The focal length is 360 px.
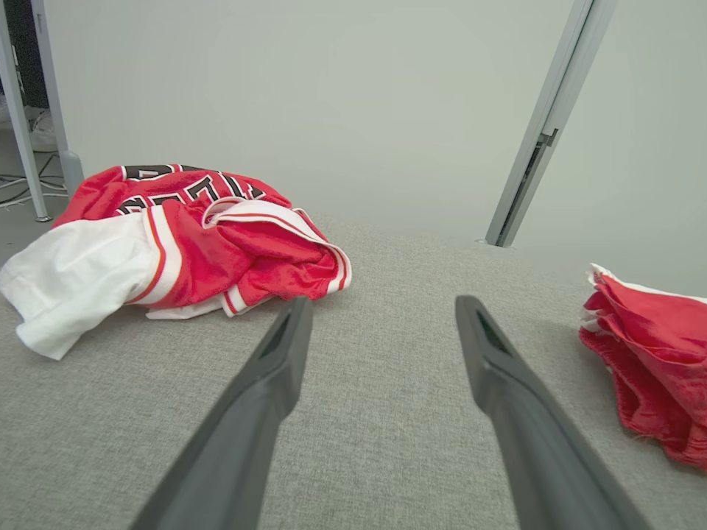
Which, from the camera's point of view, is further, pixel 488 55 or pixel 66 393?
pixel 488 55

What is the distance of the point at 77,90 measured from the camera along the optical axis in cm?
79.6

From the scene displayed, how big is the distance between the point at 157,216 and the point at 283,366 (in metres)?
0.265

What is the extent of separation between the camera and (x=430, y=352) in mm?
257

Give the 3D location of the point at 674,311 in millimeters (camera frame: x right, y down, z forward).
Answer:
(240, 34, 240)

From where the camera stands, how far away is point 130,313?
10.18 inches

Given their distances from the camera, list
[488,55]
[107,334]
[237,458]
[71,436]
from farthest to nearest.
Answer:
[488,55] → [107,334] → [71,436] → [237,458]

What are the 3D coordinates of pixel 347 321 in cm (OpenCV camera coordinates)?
(-0.4, 4.3, 27.6)

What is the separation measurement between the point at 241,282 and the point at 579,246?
806 millimetres

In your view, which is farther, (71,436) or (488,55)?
(488,55)

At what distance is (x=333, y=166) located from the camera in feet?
2.599

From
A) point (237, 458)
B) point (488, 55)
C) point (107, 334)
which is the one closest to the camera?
point (237, 458)

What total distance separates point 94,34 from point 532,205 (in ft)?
3.116

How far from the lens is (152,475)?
17.2 centimetres

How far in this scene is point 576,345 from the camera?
11.29 inches

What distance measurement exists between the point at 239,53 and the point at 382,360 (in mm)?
704

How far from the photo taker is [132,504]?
16.1cm

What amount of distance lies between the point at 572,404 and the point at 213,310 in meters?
0.259

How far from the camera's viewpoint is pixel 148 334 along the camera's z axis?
24.3cm

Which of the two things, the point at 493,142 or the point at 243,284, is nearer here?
the point at 243,284

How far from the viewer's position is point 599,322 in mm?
237

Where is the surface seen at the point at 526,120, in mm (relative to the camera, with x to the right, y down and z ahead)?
(342, -287, 688)

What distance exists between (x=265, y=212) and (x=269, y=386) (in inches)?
8.91
